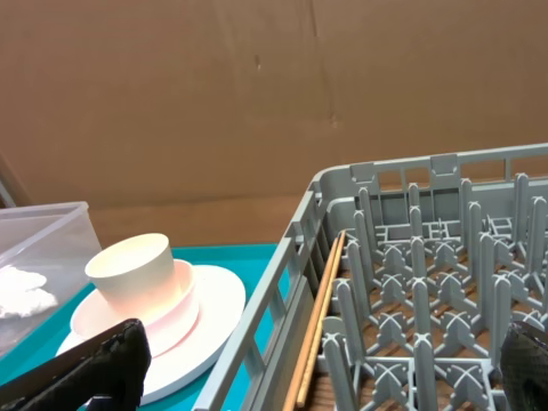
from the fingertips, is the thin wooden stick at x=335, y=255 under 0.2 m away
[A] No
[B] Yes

[A] No

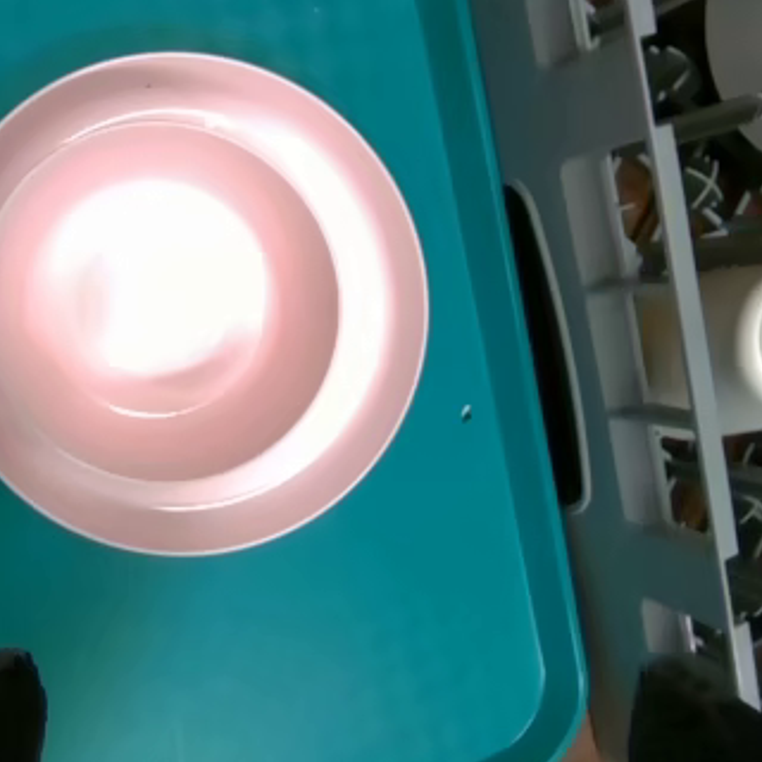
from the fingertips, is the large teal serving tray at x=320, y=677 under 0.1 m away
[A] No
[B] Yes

[A] No

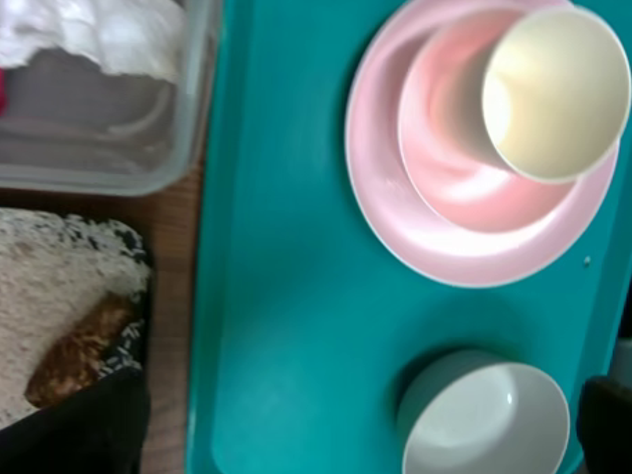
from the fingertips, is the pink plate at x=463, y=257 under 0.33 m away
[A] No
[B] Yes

[B] Yes

